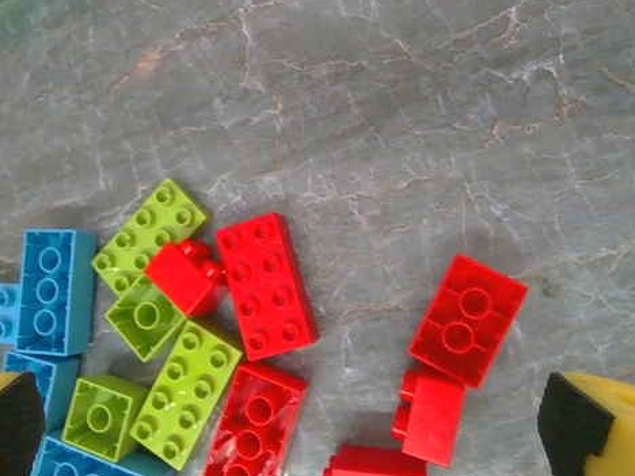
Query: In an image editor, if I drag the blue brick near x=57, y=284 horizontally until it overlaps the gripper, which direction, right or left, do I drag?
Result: Right
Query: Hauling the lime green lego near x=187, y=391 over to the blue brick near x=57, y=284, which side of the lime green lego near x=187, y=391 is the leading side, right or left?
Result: Left
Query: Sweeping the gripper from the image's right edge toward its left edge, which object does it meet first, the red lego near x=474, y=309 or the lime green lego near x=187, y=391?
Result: The red lego
